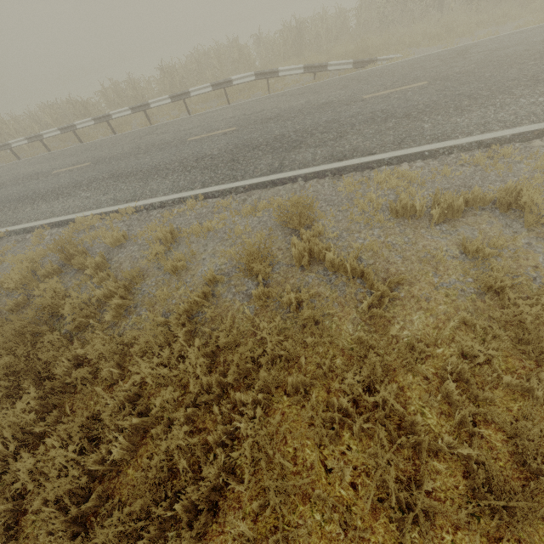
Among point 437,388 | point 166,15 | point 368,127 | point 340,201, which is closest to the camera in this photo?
point 437,388

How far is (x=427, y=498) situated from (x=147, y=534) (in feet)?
8.14

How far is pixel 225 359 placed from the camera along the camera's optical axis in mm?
3801

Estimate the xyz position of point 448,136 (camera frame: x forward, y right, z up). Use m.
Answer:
(5.75, 3.73, 2.87)

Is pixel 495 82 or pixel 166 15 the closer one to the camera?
pixel 495 82

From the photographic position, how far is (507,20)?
36.7 ft

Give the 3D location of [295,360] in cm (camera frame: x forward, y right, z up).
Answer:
(355, 31, -116)

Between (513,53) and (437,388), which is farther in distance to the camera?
(513,53)

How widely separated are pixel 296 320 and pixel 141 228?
15.5 ft

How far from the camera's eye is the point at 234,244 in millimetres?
5246

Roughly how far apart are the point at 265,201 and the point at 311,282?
2.67m

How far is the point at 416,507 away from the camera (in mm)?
2260

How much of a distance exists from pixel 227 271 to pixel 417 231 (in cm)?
320

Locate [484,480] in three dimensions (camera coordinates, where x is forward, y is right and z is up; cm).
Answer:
(216, 169, -165)

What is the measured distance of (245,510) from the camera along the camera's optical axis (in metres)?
2.64

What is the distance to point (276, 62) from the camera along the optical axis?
616 inches

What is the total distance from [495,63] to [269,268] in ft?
30.2

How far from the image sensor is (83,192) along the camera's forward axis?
8.49 meters

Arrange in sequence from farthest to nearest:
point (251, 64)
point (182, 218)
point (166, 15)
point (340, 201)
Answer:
1. point (166, 15)
2. point (251, 64)
3. point (182, 218)
4. point (340, 201)

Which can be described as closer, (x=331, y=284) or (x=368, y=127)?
(x=331, y=284)

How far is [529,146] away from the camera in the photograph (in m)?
5.12

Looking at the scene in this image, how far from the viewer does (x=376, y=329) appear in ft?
11.6

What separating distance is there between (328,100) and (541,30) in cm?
722
